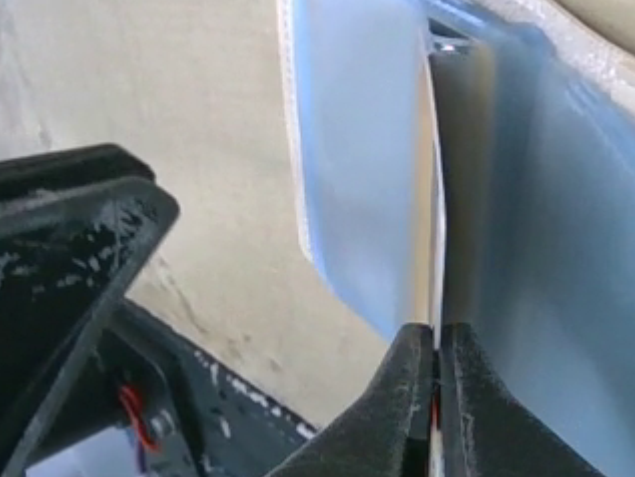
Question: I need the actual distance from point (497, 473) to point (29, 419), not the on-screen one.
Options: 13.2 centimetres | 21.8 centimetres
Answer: 13.2 centimetres

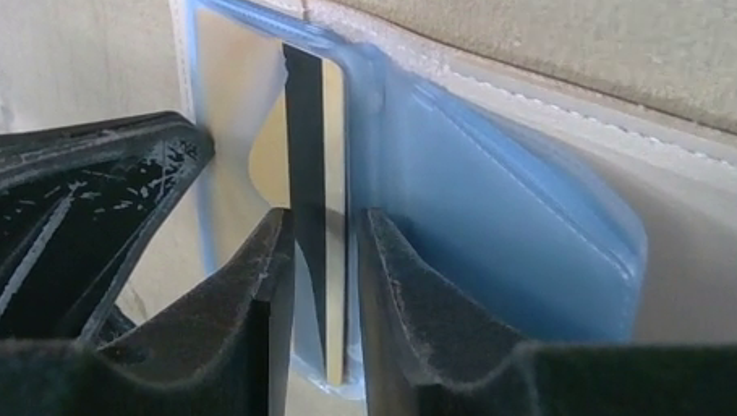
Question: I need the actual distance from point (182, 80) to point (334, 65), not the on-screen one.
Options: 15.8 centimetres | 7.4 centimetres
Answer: 7.4 centimetres

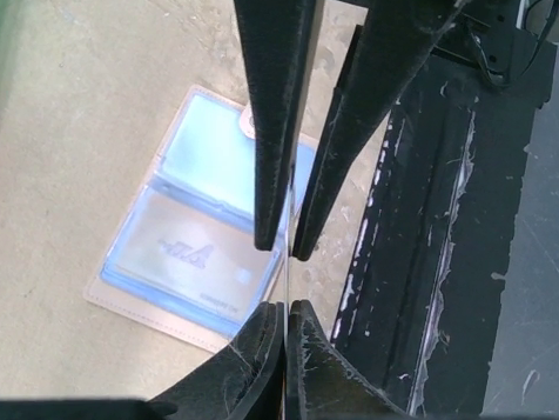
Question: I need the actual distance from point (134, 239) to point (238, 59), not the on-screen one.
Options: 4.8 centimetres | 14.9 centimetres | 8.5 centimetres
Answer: 14.9 centimetres

